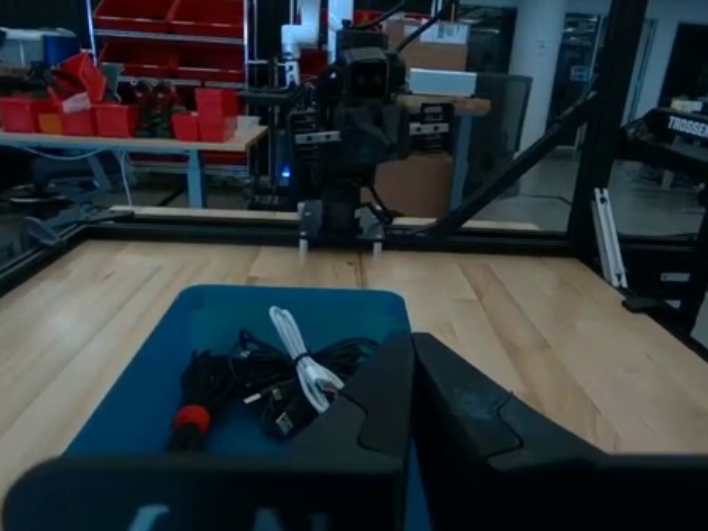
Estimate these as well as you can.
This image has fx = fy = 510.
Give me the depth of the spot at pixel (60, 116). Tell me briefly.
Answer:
From the lens, the spot at pixel (60, 116) is about 2158 millimetres away.
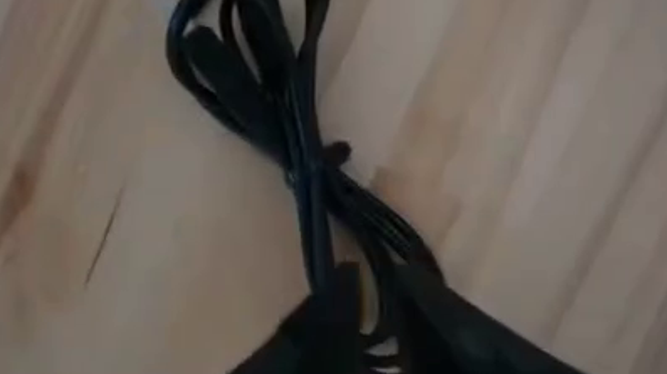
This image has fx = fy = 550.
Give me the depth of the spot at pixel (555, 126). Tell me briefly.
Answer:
From the lens, the spot at pixel (555, 126) is about 154 millimetres away.
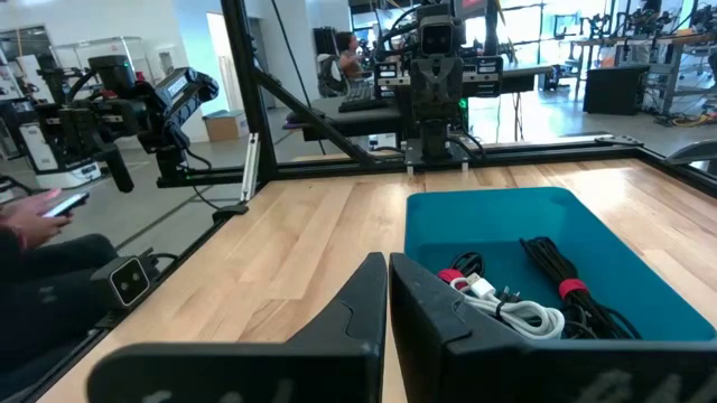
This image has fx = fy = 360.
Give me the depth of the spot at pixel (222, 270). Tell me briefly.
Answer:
From the lens, the spot at pixel (222, 270) is about 469 millimetres away.
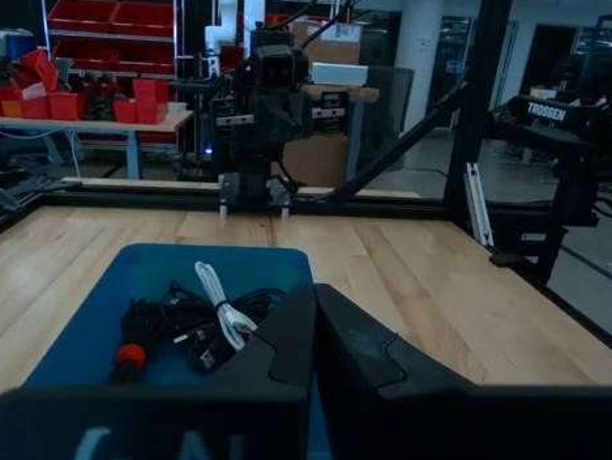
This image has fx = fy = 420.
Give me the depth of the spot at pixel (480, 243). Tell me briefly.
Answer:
From the lens, the spot at pixel (480, 243) is about 714 millimetres away.
